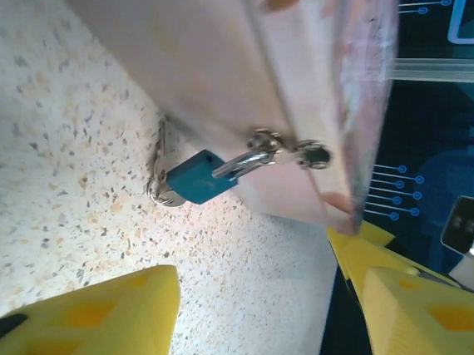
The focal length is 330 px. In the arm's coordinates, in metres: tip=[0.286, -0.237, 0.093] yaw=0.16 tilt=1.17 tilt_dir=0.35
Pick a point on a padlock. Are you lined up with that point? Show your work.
Padlock: pixel (198, 177)
Going straight down, the gripper lands at: (79, 227)
Gap right in the picture ≈ 0.042 m
Gap up in the picture ≈ 0.010 m
Picture right, in the arm's axes = (cos(yaw), sin(yaw)) = (cos(0.16), sin(0.16)) = (0.987, 0.159)
Picture up, in the arm's axes = (-sin(yaw), cos(yaw)) = (-0.159, 0.987)
Move = gap right × picture right + gap up × picture up = 0.042 × (0.987, 0.159) + 0.010 × (-0.159, 0.987) = (0.040, 0.017) m
Target = tip + move = (0.286, -0.237) + (0.040, 0.017) = (0.326, -0.220) m
Distance to move = √(0.040² + 0.017²) = 0.043 m
Lined up (within 0.02 m)? 0.043 ≥ 0.02, so no
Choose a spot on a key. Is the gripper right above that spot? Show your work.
Key: pixel (160, 156)
Going straight down, the gripper lands at: (79, 227)
Gap right in the picture ≈ 0.046 m
Gap up in the picture ≈ 0.017 m
Picture right, in the arm's axes = (cos(yaw), sin(yaw)) = (cos(0.16), sin(0.16)) = (0.987, 0.159)
Picture up, in the arm's axes = (-sin(yaw), cos(yaw)) = (-0.159, 0.987)
Move = gap right × picture right + gap up × picture up = 0.046 × (0.987, 0.159) + 0.017 × (-0.159, 0.987) = (0.043, 0.024) m
Target = tip + move = (0.286, -0.237) + (0.043, 0.024) = (0.329, -0.213) m
Distance to move = √(0.043² + 0.024²) = 0.049 m
Lined up (within 0.02 m)? 0.049 ≥ 0.02, so no
